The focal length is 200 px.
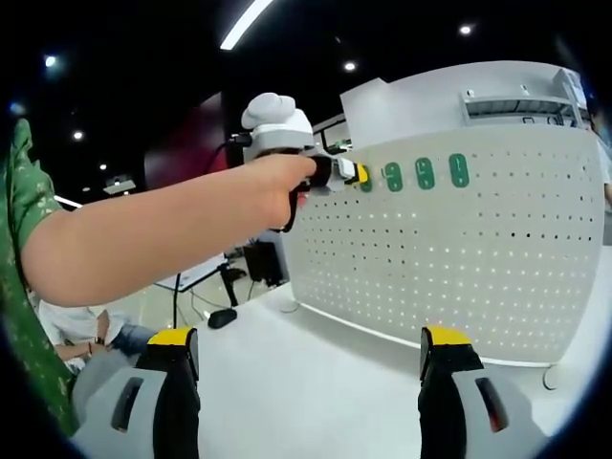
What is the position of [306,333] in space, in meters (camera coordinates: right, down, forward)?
(-0.006, 0.228, 0.441)

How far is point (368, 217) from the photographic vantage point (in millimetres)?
333

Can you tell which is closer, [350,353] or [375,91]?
[350,353]

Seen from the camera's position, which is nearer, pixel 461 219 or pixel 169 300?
pixel 461 219

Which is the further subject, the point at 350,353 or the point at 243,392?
the point at 350,353

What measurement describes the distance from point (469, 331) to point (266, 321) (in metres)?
0.48

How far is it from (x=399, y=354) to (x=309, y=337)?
8.09 inches

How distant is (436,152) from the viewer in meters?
0.22

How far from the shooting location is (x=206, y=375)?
31.3 centimetres

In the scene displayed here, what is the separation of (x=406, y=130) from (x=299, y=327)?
2.71 m

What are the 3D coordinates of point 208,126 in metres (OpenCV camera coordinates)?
(-0.364, -0.402, 0.590)

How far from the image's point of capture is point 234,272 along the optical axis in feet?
11.09

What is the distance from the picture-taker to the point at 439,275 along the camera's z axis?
0.26 meters

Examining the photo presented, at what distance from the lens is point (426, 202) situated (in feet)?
0.82

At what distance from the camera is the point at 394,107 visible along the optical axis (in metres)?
2.17

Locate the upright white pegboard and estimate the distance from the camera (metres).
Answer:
[448, 268], 0.244 metres

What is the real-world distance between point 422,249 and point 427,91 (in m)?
2.76

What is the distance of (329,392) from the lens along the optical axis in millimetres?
261
